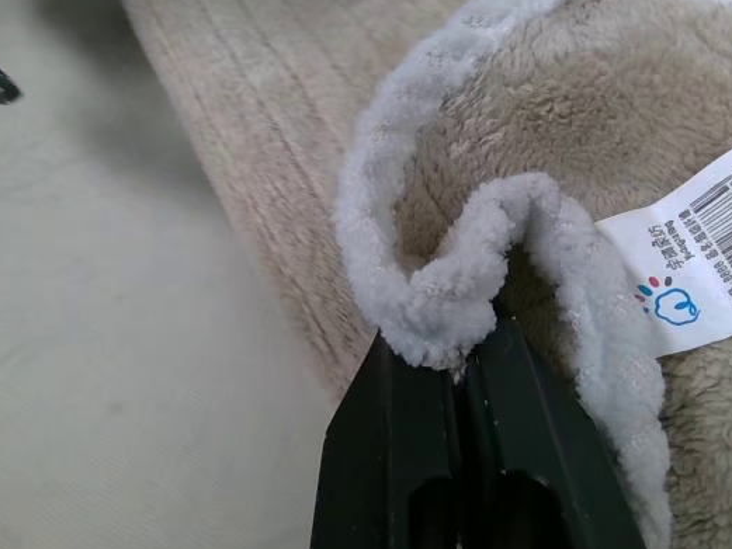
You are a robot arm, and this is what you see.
The estimated depth of the surface at [613, 291] from the camera is 73 millimeters.
The estimated depth of the white barcode label located at [722, 242] from the camera is 90 millimeters.
The estimated depth of the surface at [373, 311] from the camera is 71 millimeters.
The estimated depth of the surface at [330, 73] from the camera is 141 millimeters.
The estimated depth of the surface at [500, 542] from the camera is 61 millimeters.
